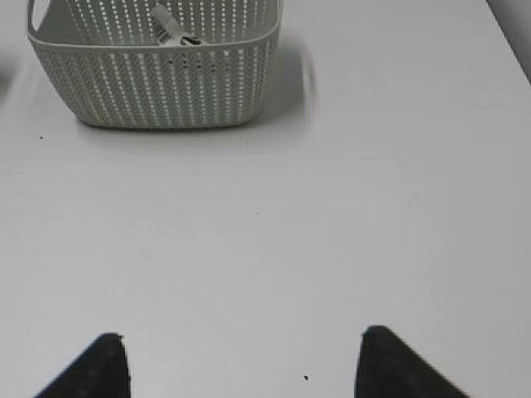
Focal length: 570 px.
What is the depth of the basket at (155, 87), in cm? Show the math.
True size ≈ 18.1 cm
Edge pixels: (42, 65), (268, 65)
Apparent size = 268 - 42 = 226 px
Depth = focal length · true size / apparent size = 570 · 18.1 / 226 = 45.7 cm
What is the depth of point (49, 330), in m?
0.38
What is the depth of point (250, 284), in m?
0.40
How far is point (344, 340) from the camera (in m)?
0.37
